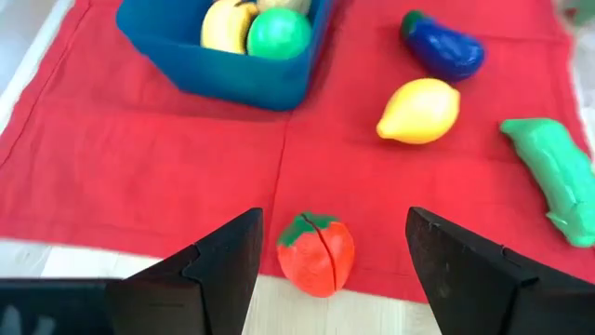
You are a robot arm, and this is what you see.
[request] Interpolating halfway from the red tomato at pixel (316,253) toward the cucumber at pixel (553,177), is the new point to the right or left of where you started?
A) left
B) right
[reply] B
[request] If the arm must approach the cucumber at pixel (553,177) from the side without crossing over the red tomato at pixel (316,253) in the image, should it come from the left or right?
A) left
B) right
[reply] B
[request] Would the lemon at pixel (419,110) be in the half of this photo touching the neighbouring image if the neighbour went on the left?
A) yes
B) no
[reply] B
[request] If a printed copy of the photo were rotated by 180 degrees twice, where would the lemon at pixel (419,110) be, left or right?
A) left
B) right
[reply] B
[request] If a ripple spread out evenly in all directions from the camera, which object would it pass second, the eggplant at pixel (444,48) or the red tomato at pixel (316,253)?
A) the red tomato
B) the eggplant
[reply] B
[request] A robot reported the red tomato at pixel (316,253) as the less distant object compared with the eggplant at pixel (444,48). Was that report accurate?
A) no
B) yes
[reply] B
